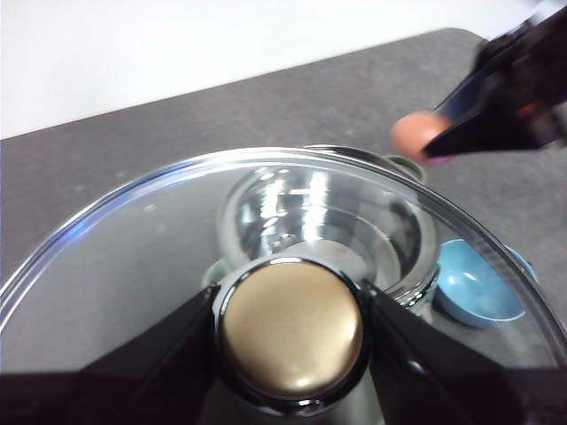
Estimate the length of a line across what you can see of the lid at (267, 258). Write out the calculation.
Physical size ≈ 19.9 cm
Endpoints: (26, 261), (512, 255)
Size in the image = √((512 − 26)² + (261 − 255)²) = 486 px
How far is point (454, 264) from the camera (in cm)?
52.2
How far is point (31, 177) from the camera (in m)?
0.673
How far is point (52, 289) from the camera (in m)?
0.167
